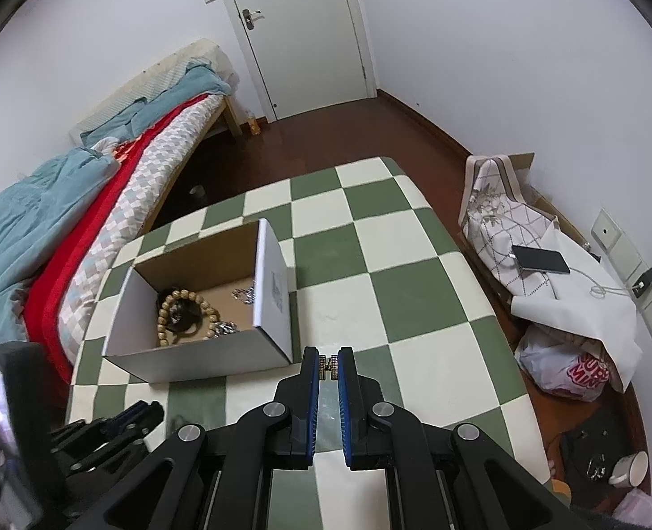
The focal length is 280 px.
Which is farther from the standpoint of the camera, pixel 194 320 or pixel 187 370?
pixel 194 320

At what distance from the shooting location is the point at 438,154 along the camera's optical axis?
1.216 meters

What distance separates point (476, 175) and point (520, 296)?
306 millimetres

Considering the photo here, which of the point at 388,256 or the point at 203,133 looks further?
the point at 203,133

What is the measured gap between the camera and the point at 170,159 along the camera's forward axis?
818 millimetres

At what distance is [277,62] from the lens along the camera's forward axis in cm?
165.1

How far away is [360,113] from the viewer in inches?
69.03

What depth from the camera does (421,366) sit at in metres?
0.199

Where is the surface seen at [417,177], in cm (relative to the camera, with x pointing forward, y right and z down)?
(110.8, 39.5, -38.2)

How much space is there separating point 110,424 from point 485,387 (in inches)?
11.07

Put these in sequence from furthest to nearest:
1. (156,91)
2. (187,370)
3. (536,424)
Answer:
1. (156,91)
2. (187,370)
3. (536,424)

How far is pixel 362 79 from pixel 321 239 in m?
2.150

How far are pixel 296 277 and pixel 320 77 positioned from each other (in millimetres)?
2125

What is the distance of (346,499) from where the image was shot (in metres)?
0.142

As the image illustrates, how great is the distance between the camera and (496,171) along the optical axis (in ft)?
1.897

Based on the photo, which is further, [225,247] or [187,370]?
[225,247]

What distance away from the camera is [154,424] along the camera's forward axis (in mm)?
160

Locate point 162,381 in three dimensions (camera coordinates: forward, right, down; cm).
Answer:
(23.1, -17.1, 11.8)

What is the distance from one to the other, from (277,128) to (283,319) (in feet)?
6.607

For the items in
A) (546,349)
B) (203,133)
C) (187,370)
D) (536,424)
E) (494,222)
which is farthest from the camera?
(203,133)

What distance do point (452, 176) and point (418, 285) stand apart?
1037mm

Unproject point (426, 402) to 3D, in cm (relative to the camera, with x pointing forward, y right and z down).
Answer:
(17.9, 7.6, 10.2)

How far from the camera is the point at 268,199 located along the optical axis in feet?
1.314
